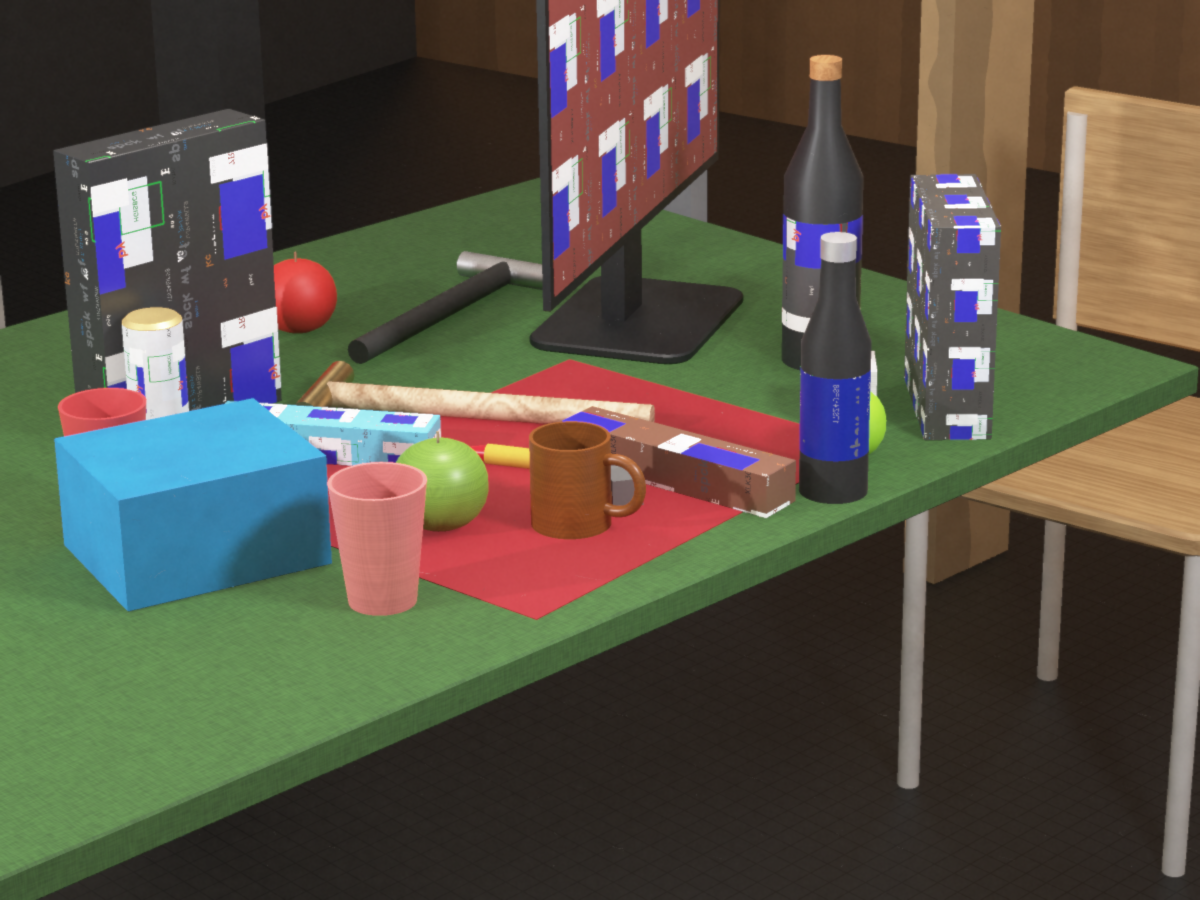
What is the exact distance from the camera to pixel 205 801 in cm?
193.5

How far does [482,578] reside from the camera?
2.250 meters

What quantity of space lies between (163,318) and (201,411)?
0.149m

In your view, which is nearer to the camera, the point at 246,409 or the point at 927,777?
the point at 246,409

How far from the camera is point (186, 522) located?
7.213 feet

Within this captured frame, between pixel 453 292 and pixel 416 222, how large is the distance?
0.324 m

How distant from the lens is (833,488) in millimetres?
2378

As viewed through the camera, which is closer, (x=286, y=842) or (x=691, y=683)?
(x=286, y=842)

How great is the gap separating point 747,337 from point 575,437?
46.5cm

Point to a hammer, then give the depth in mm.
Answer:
(449, 301), 2826 mm

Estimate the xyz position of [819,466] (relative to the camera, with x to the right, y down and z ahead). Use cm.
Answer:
(18.8, 1.4, 237.5)

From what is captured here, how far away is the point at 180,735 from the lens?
200.7 centimetres

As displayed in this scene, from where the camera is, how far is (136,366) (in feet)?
8.030

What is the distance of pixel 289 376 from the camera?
2689 mm

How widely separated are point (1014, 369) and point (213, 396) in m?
0.770

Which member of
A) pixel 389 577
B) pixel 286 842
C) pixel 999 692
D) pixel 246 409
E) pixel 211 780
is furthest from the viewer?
pixel 999 692

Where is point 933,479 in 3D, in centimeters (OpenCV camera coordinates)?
(29.4, 2.6, 243.4)

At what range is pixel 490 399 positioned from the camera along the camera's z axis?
2.558 metres

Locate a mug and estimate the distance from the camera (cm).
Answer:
(576, 480), 229.9 cm
